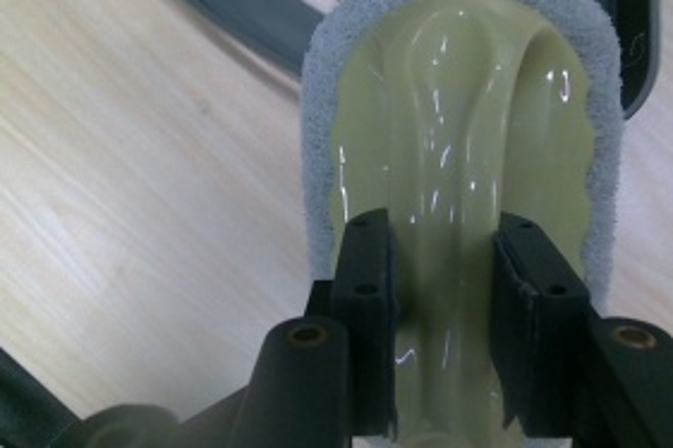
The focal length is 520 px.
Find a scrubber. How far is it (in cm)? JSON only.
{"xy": [461, 106], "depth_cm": 9.8}
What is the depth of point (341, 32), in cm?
11.6
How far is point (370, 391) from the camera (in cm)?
7.9
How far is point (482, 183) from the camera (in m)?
0.097
